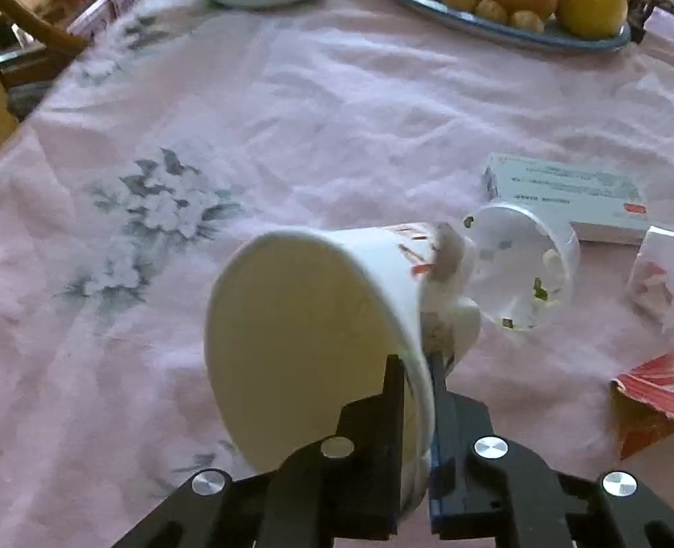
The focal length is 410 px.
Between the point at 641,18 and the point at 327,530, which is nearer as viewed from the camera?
the point at 327,530

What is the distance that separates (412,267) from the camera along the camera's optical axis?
4.31 inches

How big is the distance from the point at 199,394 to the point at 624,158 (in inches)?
11.59

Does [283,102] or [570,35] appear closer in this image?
[283,102]

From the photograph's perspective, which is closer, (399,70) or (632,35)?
(399,70)

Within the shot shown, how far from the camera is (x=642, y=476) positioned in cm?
13.4

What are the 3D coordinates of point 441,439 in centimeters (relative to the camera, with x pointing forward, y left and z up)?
(8.0, -2.1, -3.5)

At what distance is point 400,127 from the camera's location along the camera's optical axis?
9.21 inches

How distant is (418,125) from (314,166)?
71mm

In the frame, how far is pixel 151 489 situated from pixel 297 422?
0.238 ft

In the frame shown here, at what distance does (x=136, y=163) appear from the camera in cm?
21.9

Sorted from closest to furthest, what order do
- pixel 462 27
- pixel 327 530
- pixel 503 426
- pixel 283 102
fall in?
pixel 327 530
pixel 503 426
pixel 283 102
pixel 462 27

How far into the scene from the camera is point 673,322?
166 mm

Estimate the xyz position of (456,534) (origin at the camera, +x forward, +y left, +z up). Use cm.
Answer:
(6.4, -2.0, -4.9)

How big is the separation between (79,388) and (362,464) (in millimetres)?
148

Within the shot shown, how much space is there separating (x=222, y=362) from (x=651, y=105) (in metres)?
0.386

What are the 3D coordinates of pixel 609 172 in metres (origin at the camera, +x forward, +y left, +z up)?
(0.203, -0.161, 0.062)

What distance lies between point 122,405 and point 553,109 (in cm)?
31.7

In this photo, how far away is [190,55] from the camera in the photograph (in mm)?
273

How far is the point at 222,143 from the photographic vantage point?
0.227 metres

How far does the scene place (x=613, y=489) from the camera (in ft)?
0.181

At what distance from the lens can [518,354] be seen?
0.167 m

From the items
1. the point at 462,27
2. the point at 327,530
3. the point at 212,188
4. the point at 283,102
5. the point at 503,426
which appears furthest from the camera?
the point at 462,27
